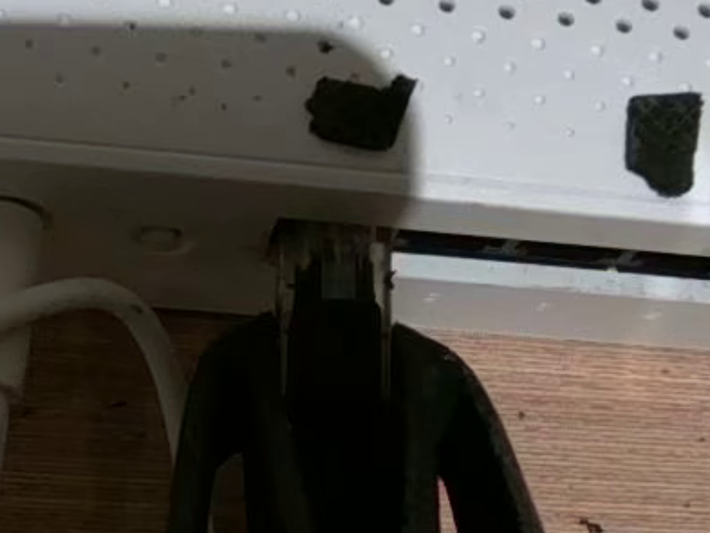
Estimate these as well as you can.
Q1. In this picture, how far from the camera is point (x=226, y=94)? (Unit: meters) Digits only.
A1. 0.111

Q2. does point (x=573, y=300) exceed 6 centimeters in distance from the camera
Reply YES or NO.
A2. YES.

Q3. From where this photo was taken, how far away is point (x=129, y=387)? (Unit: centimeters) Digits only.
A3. 13.3

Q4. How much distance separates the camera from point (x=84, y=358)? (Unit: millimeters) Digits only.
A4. 134

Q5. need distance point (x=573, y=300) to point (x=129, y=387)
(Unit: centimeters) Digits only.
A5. 5.1

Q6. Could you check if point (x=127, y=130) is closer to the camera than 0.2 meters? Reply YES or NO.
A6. YES.

